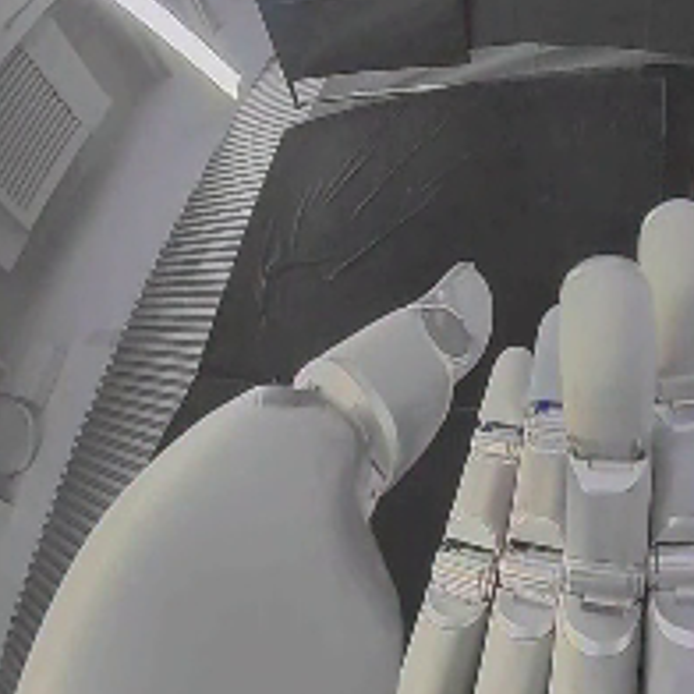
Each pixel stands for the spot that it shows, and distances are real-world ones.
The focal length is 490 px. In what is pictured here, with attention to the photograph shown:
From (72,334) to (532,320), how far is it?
1.323m

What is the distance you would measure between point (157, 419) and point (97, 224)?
0.811m

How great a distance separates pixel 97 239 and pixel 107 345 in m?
0.366

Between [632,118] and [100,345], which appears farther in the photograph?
[100,345]

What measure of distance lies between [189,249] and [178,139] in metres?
0.628

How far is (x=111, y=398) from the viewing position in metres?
1.220

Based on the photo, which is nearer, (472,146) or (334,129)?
(472,146)

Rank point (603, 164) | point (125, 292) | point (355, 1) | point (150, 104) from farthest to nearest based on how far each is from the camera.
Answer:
point (150, 104)
point (125, 292)
point (355, 1)
point (603, 164)

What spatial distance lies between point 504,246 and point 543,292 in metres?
0.119

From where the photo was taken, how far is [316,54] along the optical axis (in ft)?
4.312

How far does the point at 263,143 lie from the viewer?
146.2 centimetres

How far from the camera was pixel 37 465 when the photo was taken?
122.5 cm

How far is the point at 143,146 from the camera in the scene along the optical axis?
5.781 feet

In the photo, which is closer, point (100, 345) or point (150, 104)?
point (100, 345)

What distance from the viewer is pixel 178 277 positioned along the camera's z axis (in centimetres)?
132.2

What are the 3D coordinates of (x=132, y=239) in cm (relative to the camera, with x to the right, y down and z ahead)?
(-71.9, -31.1, 155.7)

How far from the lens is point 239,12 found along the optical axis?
213.5 cm

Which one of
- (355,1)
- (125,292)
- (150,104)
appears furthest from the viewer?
(150,104)

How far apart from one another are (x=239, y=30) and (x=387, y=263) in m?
1.628

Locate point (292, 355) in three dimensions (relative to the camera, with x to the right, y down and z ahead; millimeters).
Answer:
(-111, 13, 983)

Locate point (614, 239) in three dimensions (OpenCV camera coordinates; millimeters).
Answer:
(486, -176, 811)

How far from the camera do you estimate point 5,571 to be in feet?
3.641

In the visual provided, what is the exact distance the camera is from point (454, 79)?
47.90 inches
